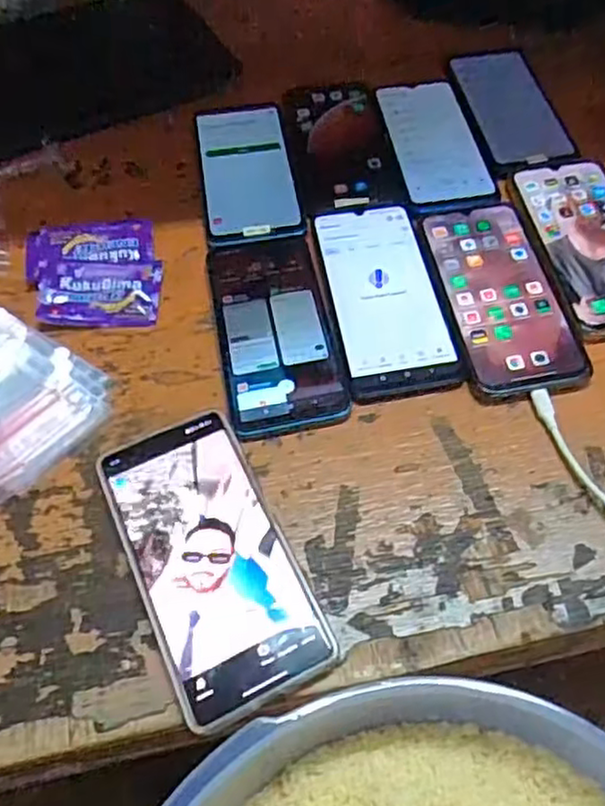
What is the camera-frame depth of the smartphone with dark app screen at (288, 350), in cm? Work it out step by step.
Edge pixels: (256, 242), (295, 432)
True span across the line of sight ≈ 13.1 cm
Span in the image = sqrt((295 - 256)^2 + (432 - 242)^2) = 194 px
Focal length ≈ 680 px
Depth = focal length * true span / span in the image = 680 * 13.1 / 194 = 45.9 cm
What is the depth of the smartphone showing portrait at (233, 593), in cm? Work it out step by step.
Edge pixels: (153, 433), (269, 701)
True span across the line of sight ≈ 15.9 cm
Span in the image = sqrt((269 - 153)^2 + (701 - 433)^2) = 292 px
Depth = focal length * true span / span in the image = 680 * 15.9 / 292 = 37.0 cm
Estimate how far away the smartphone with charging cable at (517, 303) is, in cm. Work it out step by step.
Edge pixels: (472, 209), (528, 395)
True span across the line of sight ≈ 13.6 cm
Span in the image = sqrt((528 - 472)^2 + (395 - 209)^2) = 194 px
Depth = focal length * true span / span in the image = 680 * 13.6 / 194 = 47.7 cm
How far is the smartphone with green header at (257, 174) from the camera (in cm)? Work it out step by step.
Edge pixels: (241, 107), (257, 240)
True span across the line of sight ≈ 10.7 cm
Span in the image = sqrt((257 - 241)^2 + (240 - 107)^2) = 134 px
Depth = focal length * true span / span in the image = 680 * 10.7 / 134 = 54.3 cm
